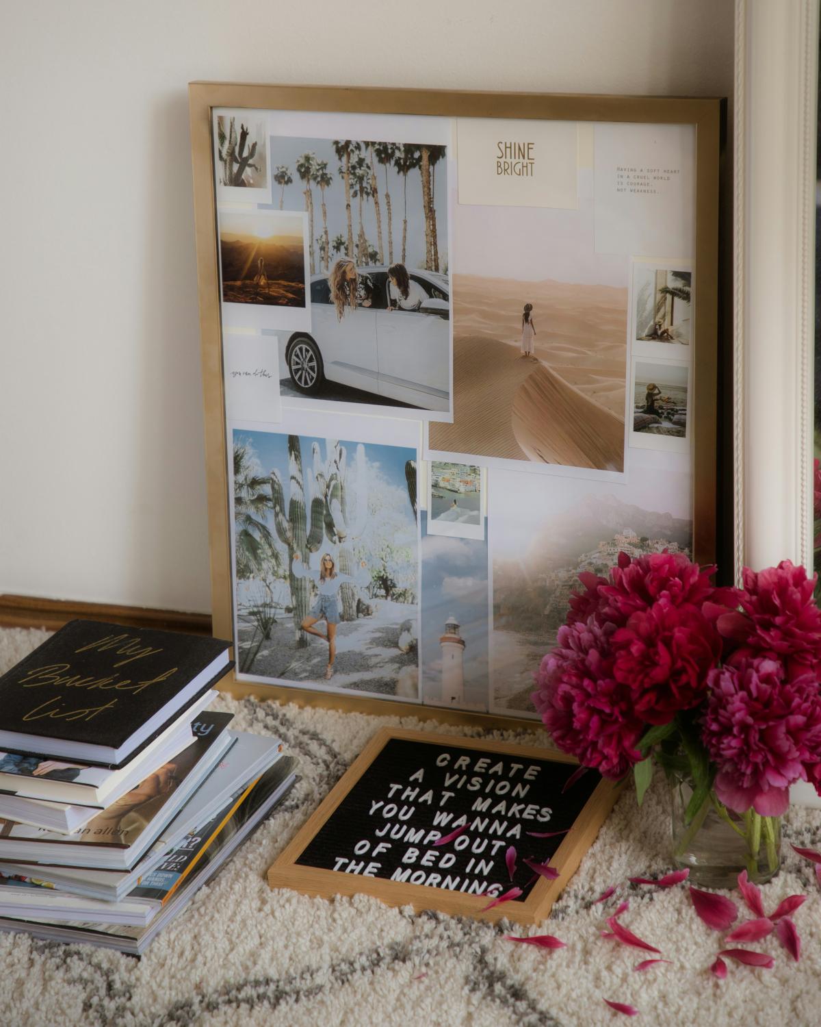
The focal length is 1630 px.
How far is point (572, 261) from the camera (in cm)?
149.3
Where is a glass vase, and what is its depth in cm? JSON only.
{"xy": [722, 839], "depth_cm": 140.0}
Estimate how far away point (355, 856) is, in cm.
144.0
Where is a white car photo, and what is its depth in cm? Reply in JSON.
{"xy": [377, 344], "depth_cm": 157.3}
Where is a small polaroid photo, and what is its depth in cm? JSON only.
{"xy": [264, 269], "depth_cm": 159.0}
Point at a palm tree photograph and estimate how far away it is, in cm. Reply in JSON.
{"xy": [367, 199], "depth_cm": 153.5}
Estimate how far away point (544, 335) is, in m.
1.521
